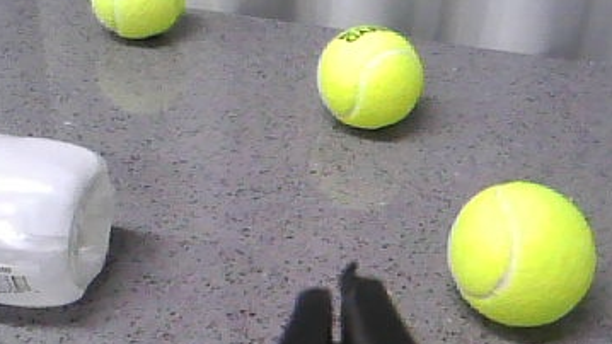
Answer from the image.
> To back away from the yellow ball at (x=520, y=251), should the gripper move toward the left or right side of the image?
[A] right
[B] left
B
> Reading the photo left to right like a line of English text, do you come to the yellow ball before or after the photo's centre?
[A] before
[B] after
B
